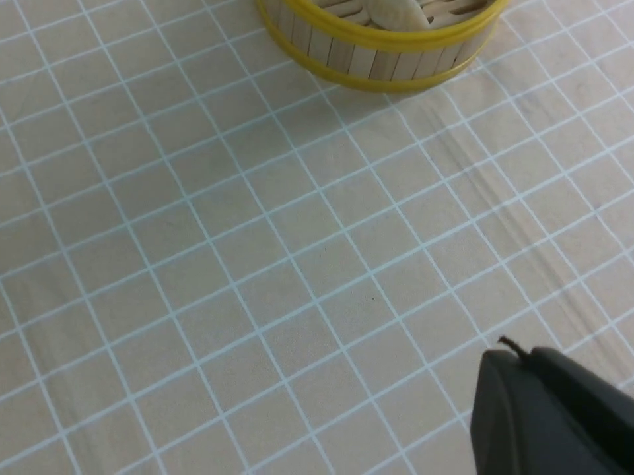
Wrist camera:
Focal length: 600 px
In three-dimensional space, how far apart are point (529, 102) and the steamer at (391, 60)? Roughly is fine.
~0.15 m
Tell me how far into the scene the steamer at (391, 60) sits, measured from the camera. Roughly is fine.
~0.48 m
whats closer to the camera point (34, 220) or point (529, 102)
point (34, 220)
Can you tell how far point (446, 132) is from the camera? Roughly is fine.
~0.52 m
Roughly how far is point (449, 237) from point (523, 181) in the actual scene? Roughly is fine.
~0.09 m
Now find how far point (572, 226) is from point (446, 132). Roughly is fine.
~0.13 m
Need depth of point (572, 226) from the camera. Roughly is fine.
~0.50 m
